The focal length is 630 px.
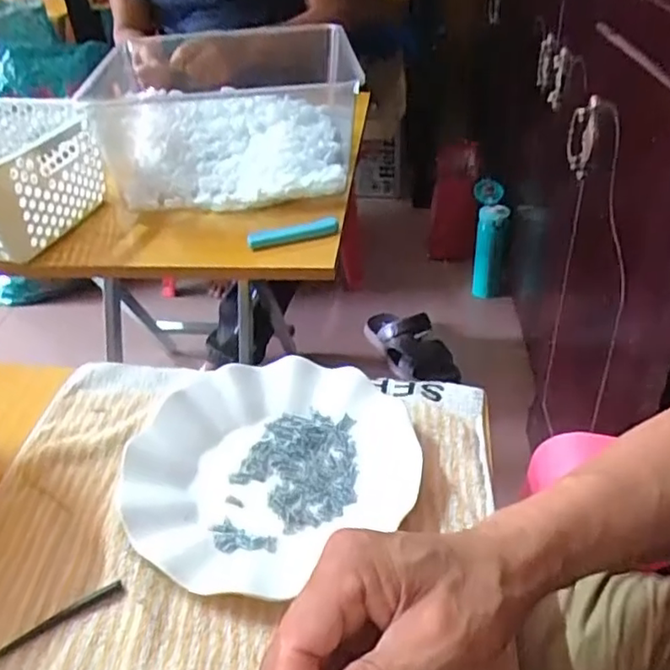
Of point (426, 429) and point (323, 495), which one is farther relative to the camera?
point (426, 429)

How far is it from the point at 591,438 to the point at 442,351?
816 millimetres

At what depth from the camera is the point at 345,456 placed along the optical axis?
415mm

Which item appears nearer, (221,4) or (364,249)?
(221,4)

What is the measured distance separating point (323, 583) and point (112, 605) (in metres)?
0.159

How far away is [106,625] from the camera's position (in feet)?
1.105

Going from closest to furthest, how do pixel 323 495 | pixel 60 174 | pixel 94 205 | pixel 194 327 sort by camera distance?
pixel 323 495 → pixel 60 174 → pixel 94 205 → pixel 194 327

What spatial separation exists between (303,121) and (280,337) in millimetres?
518

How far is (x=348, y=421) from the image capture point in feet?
1.422

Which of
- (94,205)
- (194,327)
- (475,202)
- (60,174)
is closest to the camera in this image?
(60,174)

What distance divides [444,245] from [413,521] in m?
1.290

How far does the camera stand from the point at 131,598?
34.7cm

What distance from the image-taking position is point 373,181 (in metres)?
1.875

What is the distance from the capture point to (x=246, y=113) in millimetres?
850

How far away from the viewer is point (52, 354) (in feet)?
5.243

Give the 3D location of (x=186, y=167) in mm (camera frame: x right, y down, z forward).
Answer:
(-189, -213, 800)

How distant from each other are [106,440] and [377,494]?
194mm

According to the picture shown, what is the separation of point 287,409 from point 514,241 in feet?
3.685

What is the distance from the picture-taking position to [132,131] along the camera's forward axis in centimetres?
81.2

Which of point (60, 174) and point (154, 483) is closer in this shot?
point (154, 483)

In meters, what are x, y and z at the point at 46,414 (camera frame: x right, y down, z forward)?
(-0.217, 0.060, 0.473)

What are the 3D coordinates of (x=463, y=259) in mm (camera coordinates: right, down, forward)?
(327, -192, 1598)

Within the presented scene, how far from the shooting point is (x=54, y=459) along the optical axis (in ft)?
1.414
